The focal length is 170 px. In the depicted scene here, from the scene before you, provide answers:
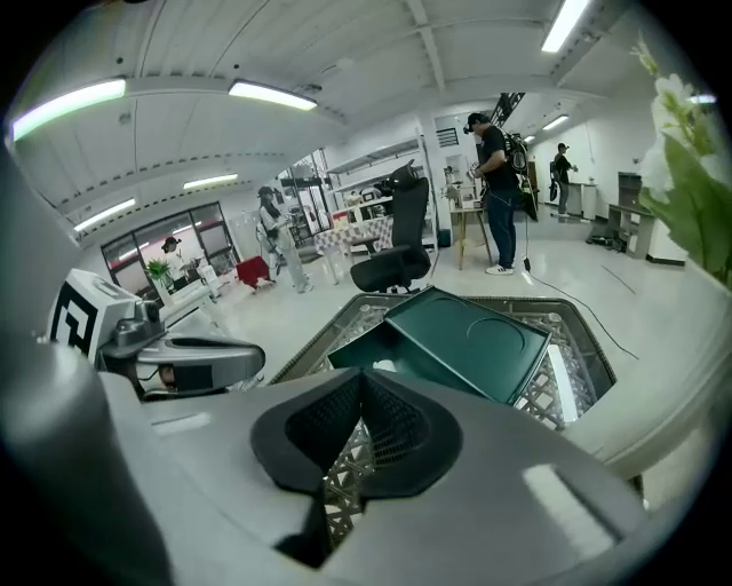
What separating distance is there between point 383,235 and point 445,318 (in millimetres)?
1912

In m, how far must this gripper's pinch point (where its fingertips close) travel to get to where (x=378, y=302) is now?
0.42

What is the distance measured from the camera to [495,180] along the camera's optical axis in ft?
4.08

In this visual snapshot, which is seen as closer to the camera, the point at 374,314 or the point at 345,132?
the point at 374,314

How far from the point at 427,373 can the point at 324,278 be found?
280.9 cm

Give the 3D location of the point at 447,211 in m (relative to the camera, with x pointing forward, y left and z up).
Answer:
(2.733, -1.473, 1.346)

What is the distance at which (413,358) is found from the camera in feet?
0.93

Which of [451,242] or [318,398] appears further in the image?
[451,242]

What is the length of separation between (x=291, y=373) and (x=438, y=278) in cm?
189.6

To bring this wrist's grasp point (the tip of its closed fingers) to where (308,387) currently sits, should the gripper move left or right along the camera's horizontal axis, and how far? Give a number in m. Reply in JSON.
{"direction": "left", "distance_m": 0.021}

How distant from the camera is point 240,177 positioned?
3625 mm

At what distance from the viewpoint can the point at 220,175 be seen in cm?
284.3

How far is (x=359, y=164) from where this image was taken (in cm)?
296.9

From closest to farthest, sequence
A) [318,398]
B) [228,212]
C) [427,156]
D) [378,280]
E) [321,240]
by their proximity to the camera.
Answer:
1. [318,398]
2. [378,280]
3. [321,240]
4. [427,156]
5. [228,212]

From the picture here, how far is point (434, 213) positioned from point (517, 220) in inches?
103.77

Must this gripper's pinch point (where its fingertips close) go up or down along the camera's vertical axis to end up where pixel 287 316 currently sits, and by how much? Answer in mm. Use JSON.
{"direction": "down", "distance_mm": 309}

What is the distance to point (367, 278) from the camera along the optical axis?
115.7 cm

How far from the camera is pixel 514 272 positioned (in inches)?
62.36

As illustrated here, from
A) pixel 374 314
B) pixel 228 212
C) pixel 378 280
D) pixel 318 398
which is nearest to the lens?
pixel 318 398

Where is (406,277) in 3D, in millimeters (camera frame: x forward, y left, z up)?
(1058, -264, 63)

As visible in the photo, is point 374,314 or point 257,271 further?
point 257,271

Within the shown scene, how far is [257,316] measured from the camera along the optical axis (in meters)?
2.26

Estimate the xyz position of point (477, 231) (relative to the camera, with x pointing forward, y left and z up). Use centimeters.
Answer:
(282.5, -212.4, 104.6)

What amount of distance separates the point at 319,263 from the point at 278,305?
1749 millimetres

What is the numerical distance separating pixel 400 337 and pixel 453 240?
3.27 meters

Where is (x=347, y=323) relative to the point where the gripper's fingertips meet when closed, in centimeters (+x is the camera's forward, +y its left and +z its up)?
(36.7, 4.0, -4.6)

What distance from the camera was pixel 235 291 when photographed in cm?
388.0
